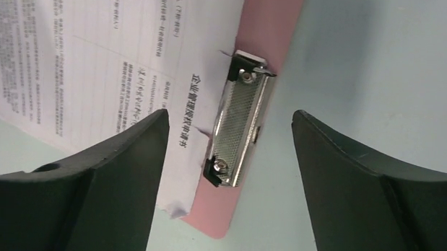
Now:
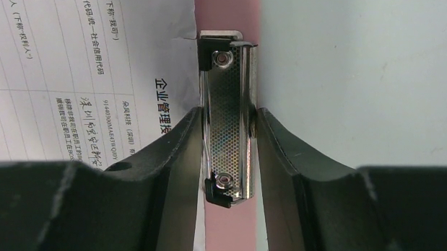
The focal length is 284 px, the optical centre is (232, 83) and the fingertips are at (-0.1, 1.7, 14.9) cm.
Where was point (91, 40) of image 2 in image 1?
[158, 30]
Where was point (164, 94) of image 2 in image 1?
[195, 87]
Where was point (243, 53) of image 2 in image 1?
[263, 78]
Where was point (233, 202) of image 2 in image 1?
[221, 184]
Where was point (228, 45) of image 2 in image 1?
[252, 69]
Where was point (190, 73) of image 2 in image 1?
[219, 79]
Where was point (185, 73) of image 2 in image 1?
[215, 77]
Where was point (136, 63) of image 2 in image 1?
[183, 58]
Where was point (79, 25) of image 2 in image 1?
[154, 17]
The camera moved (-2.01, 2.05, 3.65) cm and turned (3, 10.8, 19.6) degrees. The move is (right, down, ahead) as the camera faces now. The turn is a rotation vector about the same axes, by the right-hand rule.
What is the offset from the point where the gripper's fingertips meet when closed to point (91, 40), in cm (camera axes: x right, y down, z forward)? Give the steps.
Same point in image 1: (158, 30)
Lens distortion: small
With the camera's turn undone = (158, 30) rotated by (-3, -10.8, -19.6) degrees = (86, 81)
Disparity in y = 81 - 40 = 41 px
Pixels from centre = 81 - 83 = -2 px
Depth = (focal length × move down - pixels from centre × move ahead) / disparity = (284 × 2.05 - (-2) × 3.65) / 41 = (582.2 - (-7.3)) / 41 = 589.5 / 41 = 14.4 cm
Right of the camera = (x - centre x) × depth / focal length = (91 - 232) × 14.4 / 284 = -7.1 cm
Down from the camera = (y - centre y) × depth / focal length = (40 - 83) × 14.4 / 284 = -2.2 cm
Offset = (right, down, depth) - fingertips = (-7.1, -2.2, 14.4) - (-0.1, 1.7, 14.9) = (-7.0, -3.9, -0.5) cm
Between the fingers? no
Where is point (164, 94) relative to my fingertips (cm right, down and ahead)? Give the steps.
Same point in image 1: (195, 87)
Lens distortion: small
With the camera's turn undone = (195, 87) rotated by (-3, -10.8, -19.6) degrees = (146, 124)
Disparity in y = 124 - 94 = 30 px
Pixels from centre = 124 - 83 = 41 px
Depth = (focal length × move down - pixels from centre × move ahead) / disparity = (284 × 2.05 - 41 × 3.65) / 30 = (582.2 - 149.65) / 30 = 432.55 / 30 = 14.4 cm
Right of the camera = (x - centre x) × depth / focal length = (164 - 232) × 14.4 / 284 = -3.4 cm
Down from the camera = (y - centre y) × depth / focal length = (94 - 83) × 14.4 / 284 = 0.6 cm
Offset = (right, down, depth) - fingertips = (-3.4, 0.6, 14.4) - (-0.1, 1.7, 14.9) = (-3.3, -1.1, -0.5) cm
Between the fingers? maybe
